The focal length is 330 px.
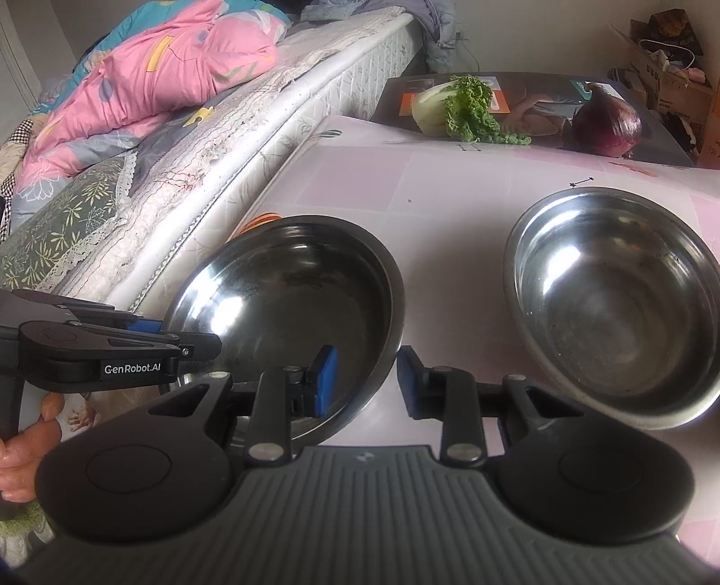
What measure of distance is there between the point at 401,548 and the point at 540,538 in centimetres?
2.1

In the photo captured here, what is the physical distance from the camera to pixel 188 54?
1.613 ft

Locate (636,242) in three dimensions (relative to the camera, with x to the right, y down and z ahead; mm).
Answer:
(193, -24, 181)

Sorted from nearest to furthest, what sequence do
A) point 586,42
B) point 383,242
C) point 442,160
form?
point 383,242 → point 442,160 → point 586,42

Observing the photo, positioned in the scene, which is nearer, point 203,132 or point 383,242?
point 383,242

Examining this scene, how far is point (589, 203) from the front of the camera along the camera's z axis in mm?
190

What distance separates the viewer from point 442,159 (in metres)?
0.32

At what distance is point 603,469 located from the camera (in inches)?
1.69

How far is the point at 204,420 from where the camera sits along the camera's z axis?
0.206 feet

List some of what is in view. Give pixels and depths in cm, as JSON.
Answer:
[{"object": "red onion", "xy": [607, 121], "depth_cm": 30.3}]

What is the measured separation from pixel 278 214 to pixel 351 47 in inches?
22.96

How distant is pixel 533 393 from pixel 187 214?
413 mm

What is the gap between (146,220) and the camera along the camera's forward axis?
320mm

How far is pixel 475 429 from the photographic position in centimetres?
6.4

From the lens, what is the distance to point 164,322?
18.5 cm

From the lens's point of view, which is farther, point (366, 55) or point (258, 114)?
point (366, 55)

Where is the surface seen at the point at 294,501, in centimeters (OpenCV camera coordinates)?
(-1.1, 3.6, 4.4)

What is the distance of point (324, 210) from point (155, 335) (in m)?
0.20
